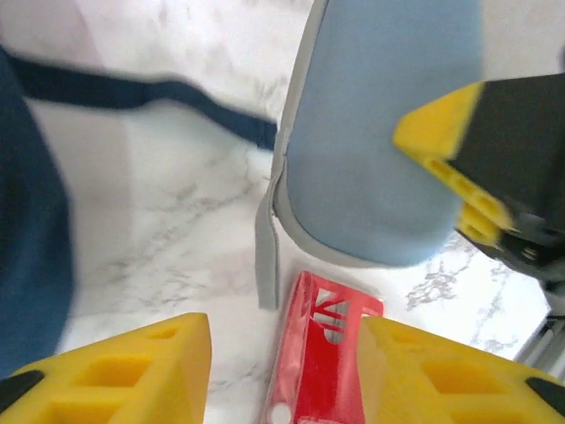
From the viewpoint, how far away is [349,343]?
24.3cm

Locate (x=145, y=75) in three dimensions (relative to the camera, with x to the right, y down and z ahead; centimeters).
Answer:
(-8.0, -8.0, 22.5)

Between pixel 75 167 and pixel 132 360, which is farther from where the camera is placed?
pixel 75 167

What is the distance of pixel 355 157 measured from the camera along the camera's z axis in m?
0.163

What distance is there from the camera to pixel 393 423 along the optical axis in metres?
0.069

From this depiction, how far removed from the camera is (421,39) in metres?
0.179

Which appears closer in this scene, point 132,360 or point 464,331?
point 132,360

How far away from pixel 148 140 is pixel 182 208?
0.042m

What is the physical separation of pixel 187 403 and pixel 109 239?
13.9 cm

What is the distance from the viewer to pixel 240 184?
0.240m

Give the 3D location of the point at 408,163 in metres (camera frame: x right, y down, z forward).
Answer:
(0.054, -0.021, 0.166)

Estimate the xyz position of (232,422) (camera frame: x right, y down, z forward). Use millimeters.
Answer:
(-27, 112, 204)

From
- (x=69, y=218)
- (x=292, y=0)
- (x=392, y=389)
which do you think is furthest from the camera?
(x=292, y=0)

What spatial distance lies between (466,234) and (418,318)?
126 millimetres

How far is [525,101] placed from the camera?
5.46 inches

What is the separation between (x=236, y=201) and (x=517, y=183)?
151mm

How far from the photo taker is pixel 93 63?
21.1cm

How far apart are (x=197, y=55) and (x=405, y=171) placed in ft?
0.515

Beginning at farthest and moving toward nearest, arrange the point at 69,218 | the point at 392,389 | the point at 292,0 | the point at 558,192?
1. the point at 292,0
2. the point at 69,218
3. the point at 558,192
4. the point at 392,389

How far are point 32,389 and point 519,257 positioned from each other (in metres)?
0.174

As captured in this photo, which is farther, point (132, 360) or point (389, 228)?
point (389, 228)

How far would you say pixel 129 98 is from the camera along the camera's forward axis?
0.217 m

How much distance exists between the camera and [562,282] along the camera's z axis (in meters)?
0.169
